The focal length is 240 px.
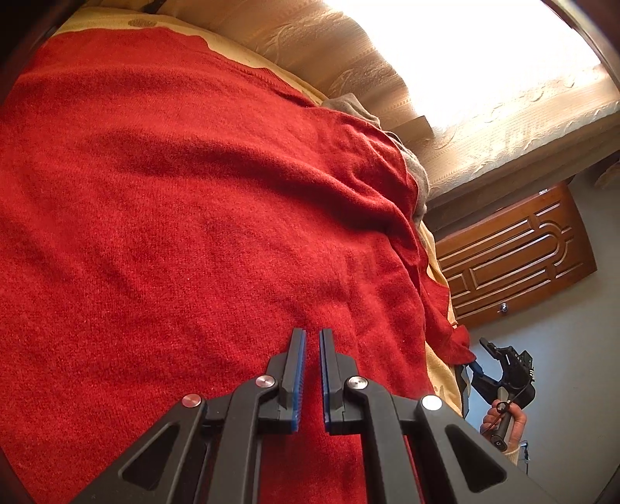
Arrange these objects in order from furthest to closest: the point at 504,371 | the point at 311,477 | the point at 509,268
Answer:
the point at 509,268
the point at 504,371
the point at 311,477

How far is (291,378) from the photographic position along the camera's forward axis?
0.079 meters

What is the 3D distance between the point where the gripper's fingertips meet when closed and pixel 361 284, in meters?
0.067

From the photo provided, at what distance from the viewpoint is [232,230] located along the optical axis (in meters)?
0.111

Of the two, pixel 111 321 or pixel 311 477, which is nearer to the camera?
pixel 111 321

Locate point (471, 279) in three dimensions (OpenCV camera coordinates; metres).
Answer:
(1.293, 0.050, 1.642)

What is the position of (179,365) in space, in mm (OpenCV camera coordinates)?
(-48, 33, 72)

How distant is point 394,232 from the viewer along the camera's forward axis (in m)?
0.241

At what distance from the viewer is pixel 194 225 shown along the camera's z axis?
97 mm

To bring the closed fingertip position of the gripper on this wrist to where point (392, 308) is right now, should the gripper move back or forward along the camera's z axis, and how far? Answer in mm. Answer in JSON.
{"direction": "forward", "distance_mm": 70}

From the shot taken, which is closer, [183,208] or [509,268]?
[183,208]

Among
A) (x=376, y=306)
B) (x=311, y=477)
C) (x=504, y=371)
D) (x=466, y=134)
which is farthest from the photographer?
(x=466, y=134)

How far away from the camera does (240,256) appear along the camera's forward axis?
110mm

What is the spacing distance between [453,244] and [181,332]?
2.073 m

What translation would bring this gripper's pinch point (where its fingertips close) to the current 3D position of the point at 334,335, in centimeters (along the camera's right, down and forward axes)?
(1.3, 0.3, 1.1)

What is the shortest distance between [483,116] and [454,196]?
0.364m

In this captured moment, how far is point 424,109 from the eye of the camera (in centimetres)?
43.5

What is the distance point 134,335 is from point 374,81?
0.535m

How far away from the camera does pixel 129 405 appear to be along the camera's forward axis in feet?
0.169

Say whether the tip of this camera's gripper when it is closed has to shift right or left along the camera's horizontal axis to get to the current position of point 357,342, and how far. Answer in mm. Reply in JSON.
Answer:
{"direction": "right", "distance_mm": 30}

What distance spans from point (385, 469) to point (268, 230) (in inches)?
4.79

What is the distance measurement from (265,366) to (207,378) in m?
0.028

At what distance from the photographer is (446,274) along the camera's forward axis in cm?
178.8

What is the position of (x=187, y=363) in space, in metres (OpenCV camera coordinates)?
(-0.046, 0.033, 0.074)

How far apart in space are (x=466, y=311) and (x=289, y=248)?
204.6 cm

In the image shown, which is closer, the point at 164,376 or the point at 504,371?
the point at 164,376

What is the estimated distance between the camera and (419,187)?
0.309 metres
